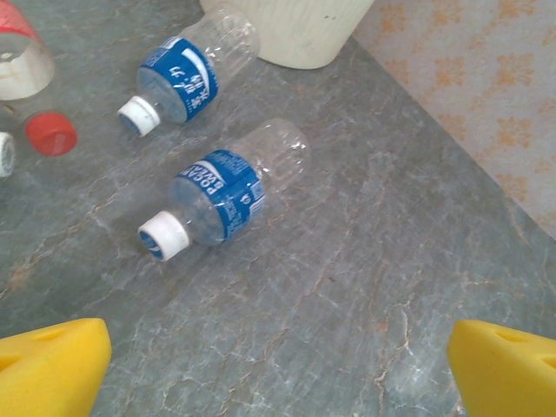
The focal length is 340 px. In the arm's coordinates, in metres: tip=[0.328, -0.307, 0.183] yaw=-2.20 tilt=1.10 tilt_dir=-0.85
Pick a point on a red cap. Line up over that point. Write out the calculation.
Red cap: at (49, 130)
Where the gripper would land: (179, 398)
Offset right in the picture ≈ -0.122 m
Offset up in the picture ≈ 0.155 m
Picture right, in the arm's axes = (cos(yaw), sin(yaw)) = (cos(-2.20), sin(-2.20)) = (-0.589, -0.808)
Picture up, in the arm's axes = (-sin(yaw), cos(yaw)) = (0.808, -0.589)
Move = offset right × picture right + offset up × picture up = -0.122 × (-0.589, -0.808) + 0.155 × (0.808, -0.589) = (0.197, 0.007) m
Goal = tip + move = (0.328, -0.307) + (0.197, 0.007) = (0.525, -0.300) m
Length of the move = √(0.197² + 0.007²) = 0.197 m
Lined up before moving (within 0.02 m)? 0.197 ≥ 0.02, so no
